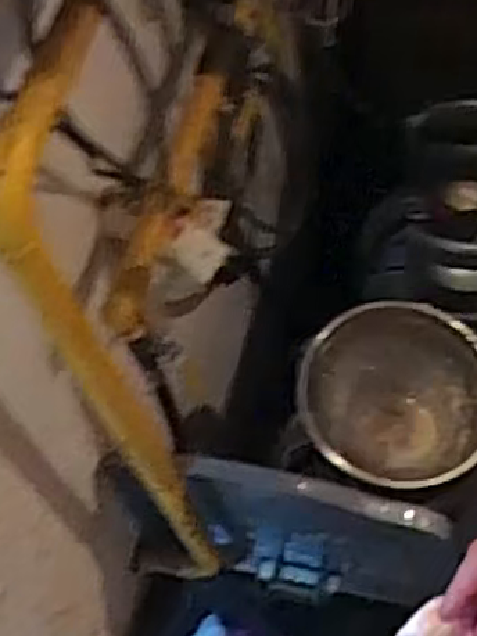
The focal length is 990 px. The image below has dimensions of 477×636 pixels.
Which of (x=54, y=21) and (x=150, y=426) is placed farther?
(x=150, y=426)

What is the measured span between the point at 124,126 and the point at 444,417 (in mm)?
550

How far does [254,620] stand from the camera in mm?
1156

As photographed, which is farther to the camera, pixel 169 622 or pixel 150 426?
pixel 169 622

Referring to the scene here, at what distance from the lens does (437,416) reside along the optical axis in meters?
1.114

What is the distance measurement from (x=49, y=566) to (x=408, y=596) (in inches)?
17.95

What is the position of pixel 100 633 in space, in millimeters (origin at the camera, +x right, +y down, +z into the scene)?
(-139, 322, 1051)

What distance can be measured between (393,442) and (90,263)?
1.484 ft

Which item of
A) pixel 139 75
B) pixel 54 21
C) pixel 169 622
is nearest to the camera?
pixel 54 21

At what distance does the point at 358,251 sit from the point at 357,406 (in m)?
0.351

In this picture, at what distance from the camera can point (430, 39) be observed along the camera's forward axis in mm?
1311

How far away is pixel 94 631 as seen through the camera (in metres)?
1.043

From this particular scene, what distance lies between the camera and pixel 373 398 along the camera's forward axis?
112.3 centimetres

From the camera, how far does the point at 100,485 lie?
99.3 centimetres

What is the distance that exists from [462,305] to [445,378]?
232 mm

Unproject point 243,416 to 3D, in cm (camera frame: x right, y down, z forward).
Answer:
(0.9, 15.5, 158.1)

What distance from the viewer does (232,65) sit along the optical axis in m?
1.079

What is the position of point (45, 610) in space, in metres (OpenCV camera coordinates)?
(-0.173, 0.264, 0.933)

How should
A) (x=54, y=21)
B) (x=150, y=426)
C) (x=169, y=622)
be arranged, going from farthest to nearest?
(x=169, y=622) > (x=150, y=426) > (x=54, y=21)

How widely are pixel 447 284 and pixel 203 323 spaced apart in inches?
14.85

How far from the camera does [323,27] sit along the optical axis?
119.9cm

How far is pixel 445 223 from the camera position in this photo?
126.6 centimetres
